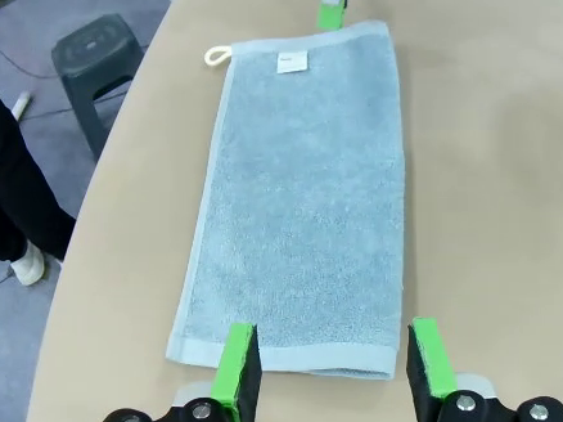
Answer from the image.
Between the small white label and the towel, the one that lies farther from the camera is the small white label.
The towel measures 7 inches across.
